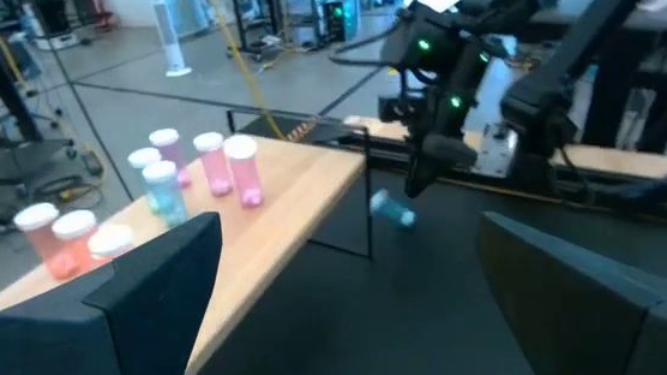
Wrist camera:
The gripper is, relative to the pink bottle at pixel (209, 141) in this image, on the right.
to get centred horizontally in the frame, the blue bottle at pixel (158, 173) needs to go right.
